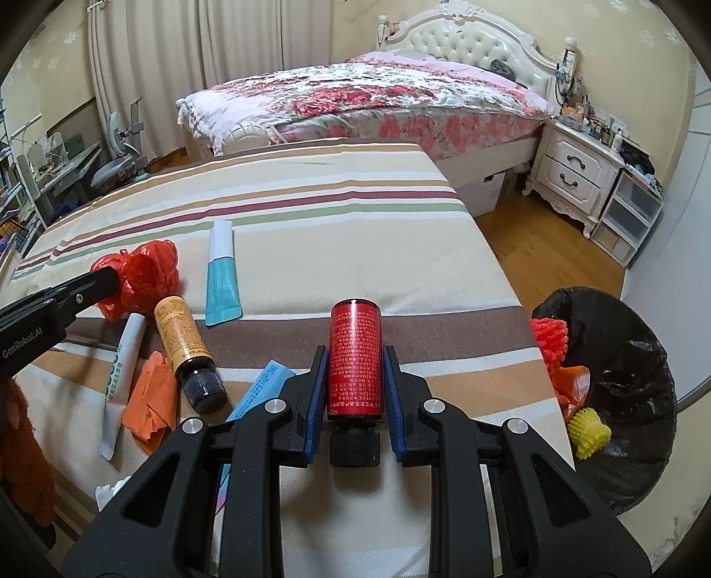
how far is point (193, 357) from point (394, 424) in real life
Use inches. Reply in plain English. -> As the crow flies, point (394, 424) to point (193, 357) is 3.7 inches.
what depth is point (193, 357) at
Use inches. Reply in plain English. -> In camera coordinates, point (193, 357) has a depth of 4.3 inches.
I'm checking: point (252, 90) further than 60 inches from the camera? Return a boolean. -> false
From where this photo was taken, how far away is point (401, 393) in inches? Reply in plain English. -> The distance between the lens and point (401, 393) is 3.3 inches.
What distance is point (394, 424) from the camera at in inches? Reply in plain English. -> Looking through the camera, point (394, 424) is about 2.9 inches away.
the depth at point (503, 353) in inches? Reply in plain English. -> Measured from the camera, point (503, 353) is 5.0 inches away.
